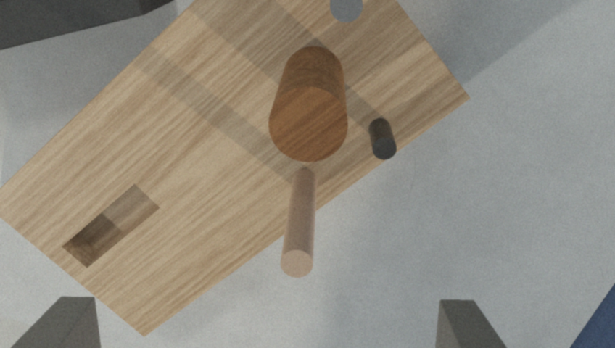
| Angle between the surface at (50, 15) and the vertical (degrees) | 90 |
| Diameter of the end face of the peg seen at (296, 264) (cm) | 1.2 |
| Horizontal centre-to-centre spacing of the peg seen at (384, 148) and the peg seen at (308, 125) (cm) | 3.7 |
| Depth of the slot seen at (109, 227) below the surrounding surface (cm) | 1.6 |
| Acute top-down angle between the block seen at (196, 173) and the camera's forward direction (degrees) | 45 |
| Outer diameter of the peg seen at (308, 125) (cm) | 2.6 |
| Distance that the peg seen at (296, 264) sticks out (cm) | 6.9 |
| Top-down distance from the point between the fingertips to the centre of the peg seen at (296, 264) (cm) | 1.3 |
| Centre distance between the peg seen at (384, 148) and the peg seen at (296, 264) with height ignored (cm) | 4.2 |
